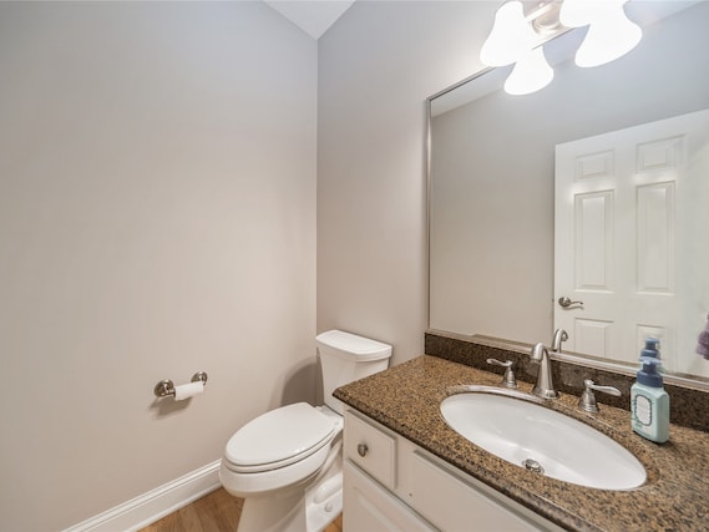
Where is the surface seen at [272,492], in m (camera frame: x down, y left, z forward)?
(0.79, 0.29, 0.99)

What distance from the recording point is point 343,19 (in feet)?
5.23

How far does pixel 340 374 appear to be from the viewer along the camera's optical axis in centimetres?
135

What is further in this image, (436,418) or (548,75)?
(548,75)

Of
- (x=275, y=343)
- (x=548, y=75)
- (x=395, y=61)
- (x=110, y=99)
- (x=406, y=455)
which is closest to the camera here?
(x=406, y=455)

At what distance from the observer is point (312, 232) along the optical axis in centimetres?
177

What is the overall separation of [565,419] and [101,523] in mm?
1712

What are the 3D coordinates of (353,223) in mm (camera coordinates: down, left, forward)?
(-227, 10, 1534)

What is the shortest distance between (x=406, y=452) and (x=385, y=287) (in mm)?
780

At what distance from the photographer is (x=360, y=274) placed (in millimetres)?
1501

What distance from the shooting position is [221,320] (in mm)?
1420

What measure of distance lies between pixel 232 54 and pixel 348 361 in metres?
1.63

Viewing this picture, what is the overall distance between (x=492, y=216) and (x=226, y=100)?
1.37 metres

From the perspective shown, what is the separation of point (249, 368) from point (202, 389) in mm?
266

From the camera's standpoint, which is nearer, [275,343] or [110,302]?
[110,302]

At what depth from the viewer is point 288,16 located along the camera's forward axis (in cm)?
161

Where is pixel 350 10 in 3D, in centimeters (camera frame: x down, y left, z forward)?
(-138, 2, 154)

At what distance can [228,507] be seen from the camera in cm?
131

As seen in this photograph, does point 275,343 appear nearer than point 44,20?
No

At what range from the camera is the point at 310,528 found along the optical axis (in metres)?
1.19

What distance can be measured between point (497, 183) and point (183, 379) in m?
1.57

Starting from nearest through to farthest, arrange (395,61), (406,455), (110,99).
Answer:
(406,455)
(110,99)
(395,61)

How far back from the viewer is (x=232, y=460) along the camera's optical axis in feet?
3.29
